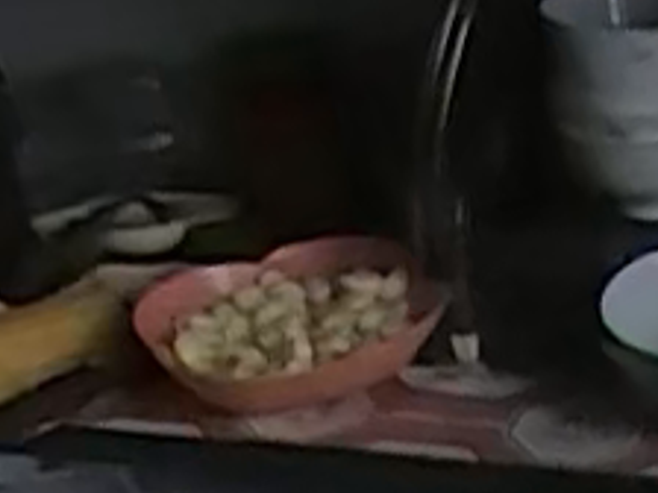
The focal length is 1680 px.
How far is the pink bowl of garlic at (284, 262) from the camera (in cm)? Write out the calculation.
Endpoints: (153, 359), (442, 288)
True span: about 19.0 cm
Apparent span = sqrt((442 - 153)^2 + (359 - 288)^2) = 298 px
Distance from the camera = focal length * true span / apparent span = 1680 * 19.0 / 298 = 107.1 cm
